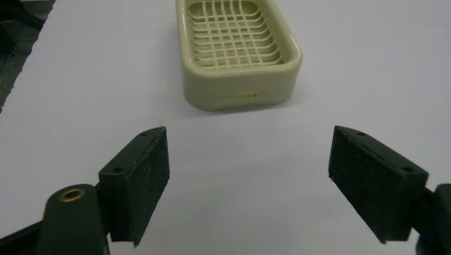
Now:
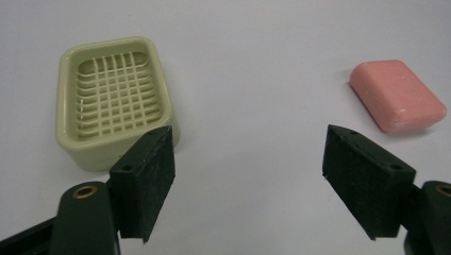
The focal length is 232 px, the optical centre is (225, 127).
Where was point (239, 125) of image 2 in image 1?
[356, 89]
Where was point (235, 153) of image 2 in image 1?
[355, 116]
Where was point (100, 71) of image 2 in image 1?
[209, 15]
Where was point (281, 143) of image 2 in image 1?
[406, 114]
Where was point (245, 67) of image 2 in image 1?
[354, 34]
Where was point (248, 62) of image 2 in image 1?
[357, 30]
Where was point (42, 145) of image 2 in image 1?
[150, 77]
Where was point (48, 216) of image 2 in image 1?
hidden
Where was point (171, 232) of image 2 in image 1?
[293, 182]
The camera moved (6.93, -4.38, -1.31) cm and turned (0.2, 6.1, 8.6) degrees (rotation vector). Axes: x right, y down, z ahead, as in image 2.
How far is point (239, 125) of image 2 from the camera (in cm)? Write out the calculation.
Match in image 1: (356, 89)
Lens distortion: small
Corrected for the turn = (356, 89) rotated by (-0.2, -6.1, -8.6) degrees = (319, 75)
Disparity in x = 319 - 239 = 80 px
Pixels from centre = 319 - 225 = 94 px
Depth = (focal length * move right - pixels from centre * move ahead) / disparity = (232 * 6.93 - 94 * (-1.31)) / 80 = (1607.76 - (-123.14)) / 80 = 1730.9 / 80 = 21.6 cm
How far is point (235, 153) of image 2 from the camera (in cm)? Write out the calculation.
Match in image 1: (355, 116)
Lens distortion: small
Corrected for the turn = (355, 116) rotated by (-0.2, -6.1, -8.6) degrees = (321, 101)
Disparity in x = 321 - 235 = 86 px
Pixels from centre = 321 - 225 = 96 px
Depth = (focal length * move right - pixels from centre * move ahead) / disparity = (232 * 6.93 - 96 * (-1.31)) / 86 = (1607.76 - (-125.76)) / 86 = 1733.52 / 86 = 20.2 cm
